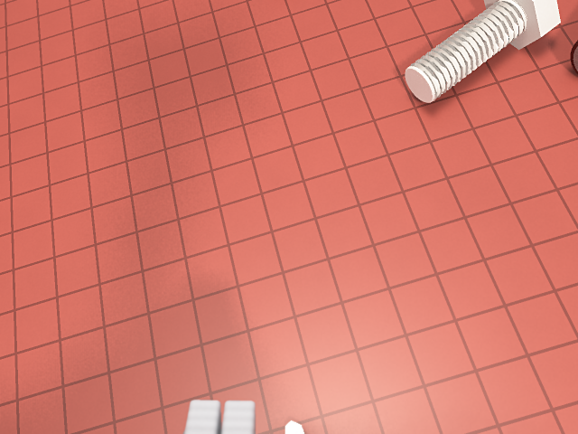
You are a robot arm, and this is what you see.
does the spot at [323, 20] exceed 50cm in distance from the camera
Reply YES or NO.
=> NO.
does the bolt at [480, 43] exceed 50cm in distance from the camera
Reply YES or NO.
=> NO.
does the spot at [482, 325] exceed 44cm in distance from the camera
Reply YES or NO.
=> NO.
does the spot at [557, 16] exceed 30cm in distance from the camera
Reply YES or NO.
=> NO.
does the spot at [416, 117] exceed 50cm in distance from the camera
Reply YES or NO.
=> NO.
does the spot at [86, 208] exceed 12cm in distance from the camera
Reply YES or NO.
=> YES.
